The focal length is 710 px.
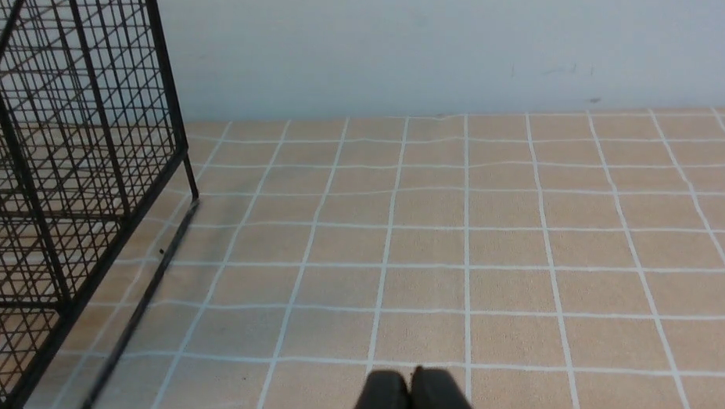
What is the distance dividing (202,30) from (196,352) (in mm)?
326

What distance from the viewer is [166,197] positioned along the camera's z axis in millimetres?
501

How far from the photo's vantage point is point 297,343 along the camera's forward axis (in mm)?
367

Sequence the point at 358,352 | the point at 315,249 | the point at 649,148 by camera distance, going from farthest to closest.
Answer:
the point at 649,148, the point at 315,249, the point at 358,352

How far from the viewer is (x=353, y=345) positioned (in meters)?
0.36

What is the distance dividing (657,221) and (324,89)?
0.30 meters

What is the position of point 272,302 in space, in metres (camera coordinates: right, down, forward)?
(-0.051, 0.055, 0.397)

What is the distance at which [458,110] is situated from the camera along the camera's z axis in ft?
2.04

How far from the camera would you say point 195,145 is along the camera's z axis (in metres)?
0.57

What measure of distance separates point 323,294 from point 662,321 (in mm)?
183

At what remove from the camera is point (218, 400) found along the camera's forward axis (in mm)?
335

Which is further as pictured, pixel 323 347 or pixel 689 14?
pixel 689 14

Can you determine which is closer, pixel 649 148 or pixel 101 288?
pixel 101 288

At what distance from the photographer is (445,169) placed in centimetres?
52.2

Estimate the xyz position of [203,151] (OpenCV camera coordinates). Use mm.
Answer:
(-125, -41, 562)

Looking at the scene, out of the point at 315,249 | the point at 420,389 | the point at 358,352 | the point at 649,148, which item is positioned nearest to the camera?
the point at 420,389

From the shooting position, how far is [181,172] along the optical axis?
53.1 cm

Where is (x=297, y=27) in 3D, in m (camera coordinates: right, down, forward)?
(-0.054, -0.145, 0.593)

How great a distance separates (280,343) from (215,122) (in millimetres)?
292

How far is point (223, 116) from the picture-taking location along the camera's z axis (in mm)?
640

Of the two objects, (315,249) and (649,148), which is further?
(649,148)

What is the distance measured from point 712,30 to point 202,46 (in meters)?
0.42

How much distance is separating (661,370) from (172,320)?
0.25 m
